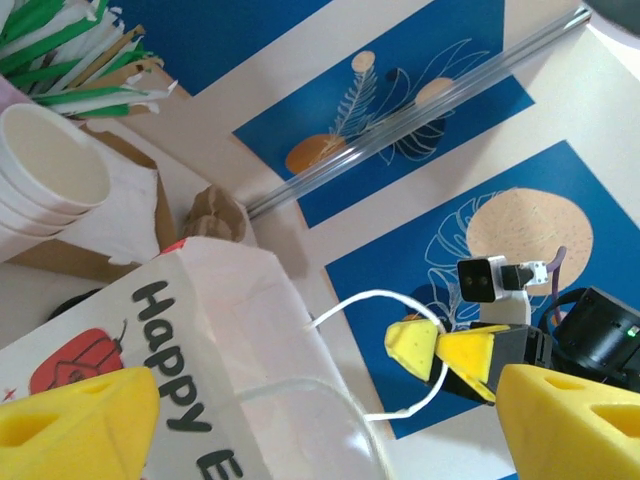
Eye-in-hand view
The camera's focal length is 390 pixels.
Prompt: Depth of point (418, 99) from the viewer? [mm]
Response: Approximately 958 mm.

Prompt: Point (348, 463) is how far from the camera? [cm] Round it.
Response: Roughly 27 cm from the viewpoint.

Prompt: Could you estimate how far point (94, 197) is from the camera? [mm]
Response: 301 mm.

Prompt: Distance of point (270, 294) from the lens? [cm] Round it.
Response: It's 28 cm away.

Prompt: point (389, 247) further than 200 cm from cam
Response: Nope

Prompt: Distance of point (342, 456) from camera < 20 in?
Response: Yep

